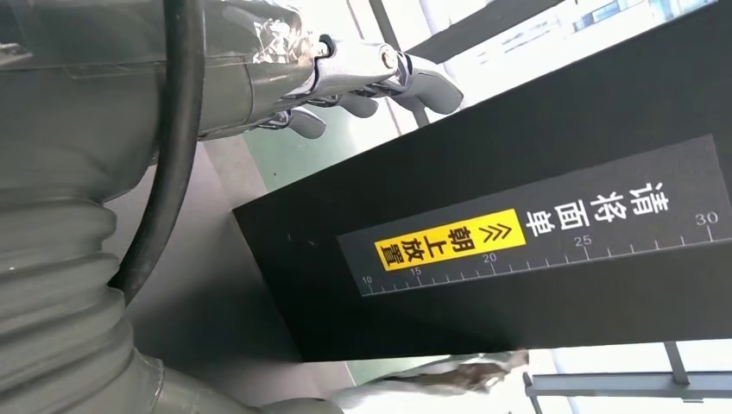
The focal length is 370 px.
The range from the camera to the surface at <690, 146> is 0.154 m.
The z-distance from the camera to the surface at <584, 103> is 0.168 m.
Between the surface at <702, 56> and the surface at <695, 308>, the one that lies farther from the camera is the surface at <695, 308>.
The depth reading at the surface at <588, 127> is 0.170 m.
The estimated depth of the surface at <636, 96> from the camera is 0.158 m.
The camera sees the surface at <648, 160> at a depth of 0.163 m.
